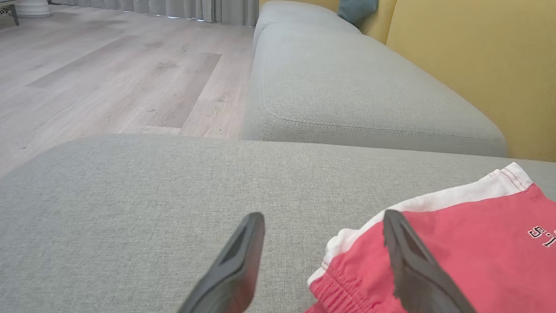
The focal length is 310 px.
Depth to the yellow backrest at [546, 55], please.
Answer: 58.2 cm
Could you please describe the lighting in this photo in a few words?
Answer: Bright and even
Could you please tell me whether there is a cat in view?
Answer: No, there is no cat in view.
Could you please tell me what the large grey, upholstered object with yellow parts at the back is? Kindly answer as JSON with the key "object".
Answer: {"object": "sofa"}
